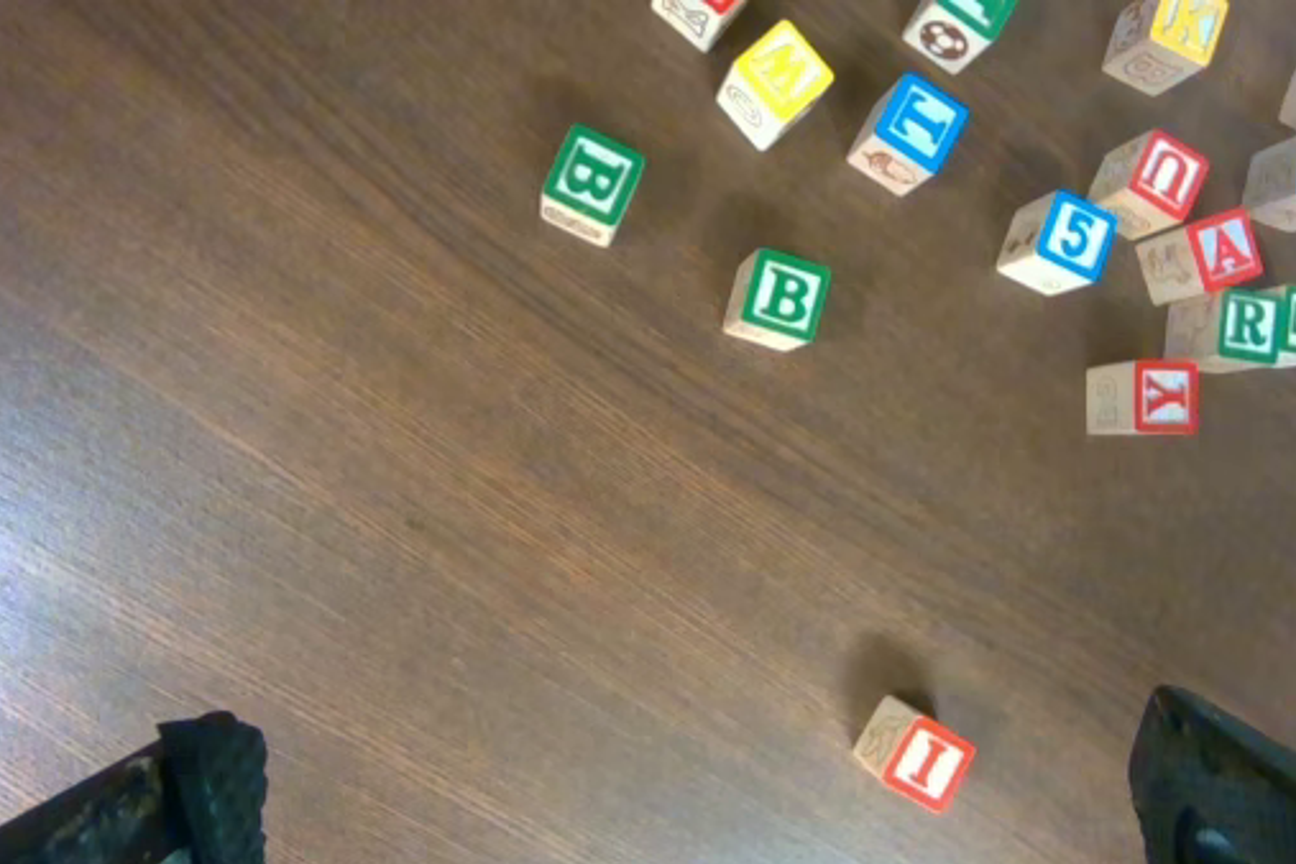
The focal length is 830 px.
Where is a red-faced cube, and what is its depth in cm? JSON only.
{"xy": [913, 755], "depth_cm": 32.8}
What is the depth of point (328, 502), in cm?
32.2
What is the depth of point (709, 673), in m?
0.346
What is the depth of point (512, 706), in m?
0.333
